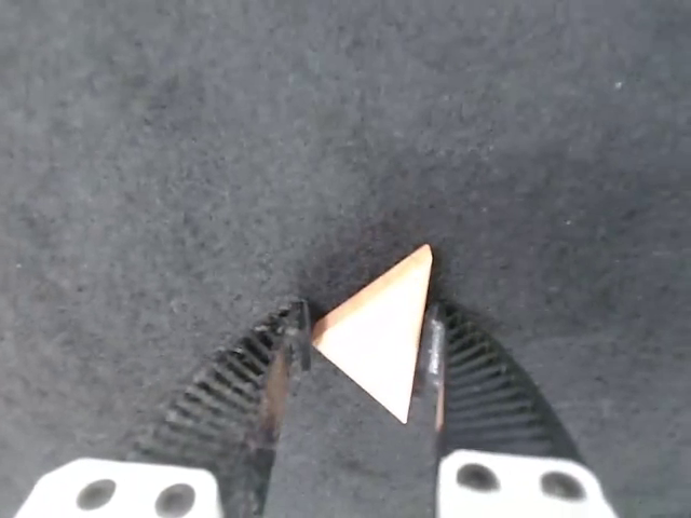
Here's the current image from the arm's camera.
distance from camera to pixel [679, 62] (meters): 0.088
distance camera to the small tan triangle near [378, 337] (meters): 0.110
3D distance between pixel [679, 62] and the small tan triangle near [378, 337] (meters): 0.078
